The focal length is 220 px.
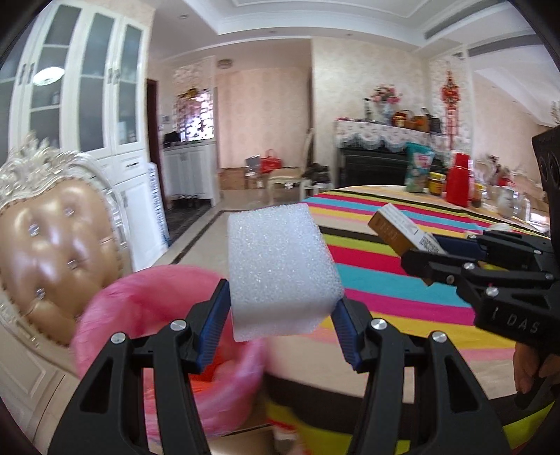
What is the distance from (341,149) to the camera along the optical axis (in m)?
2.248

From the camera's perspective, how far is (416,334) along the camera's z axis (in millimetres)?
208

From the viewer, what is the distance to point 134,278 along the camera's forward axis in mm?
264

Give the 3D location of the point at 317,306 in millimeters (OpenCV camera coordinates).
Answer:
(17, 33, 89)

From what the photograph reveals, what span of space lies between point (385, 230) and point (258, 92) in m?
4.230

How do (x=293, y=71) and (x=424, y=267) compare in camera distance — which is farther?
(x=293, y=71)

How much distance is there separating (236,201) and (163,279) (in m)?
3.089

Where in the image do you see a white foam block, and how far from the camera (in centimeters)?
[280,273], 9.3 centimeters

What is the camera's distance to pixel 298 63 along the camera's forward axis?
9.714 ft

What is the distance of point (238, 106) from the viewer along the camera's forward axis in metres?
3.609

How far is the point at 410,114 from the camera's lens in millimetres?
2184

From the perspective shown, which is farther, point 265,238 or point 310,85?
point 310,85

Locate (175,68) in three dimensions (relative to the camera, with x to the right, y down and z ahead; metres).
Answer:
(-1.702, -2.649, 2.479)

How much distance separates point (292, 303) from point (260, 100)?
4235mm

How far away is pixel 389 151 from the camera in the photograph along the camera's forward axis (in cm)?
220.6

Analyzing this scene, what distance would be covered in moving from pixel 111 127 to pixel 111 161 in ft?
0.795

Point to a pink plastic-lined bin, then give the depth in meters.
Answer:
[140, 309], 0.271 meters

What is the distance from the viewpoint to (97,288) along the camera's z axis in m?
0.385

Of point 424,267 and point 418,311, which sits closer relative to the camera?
point 424,267
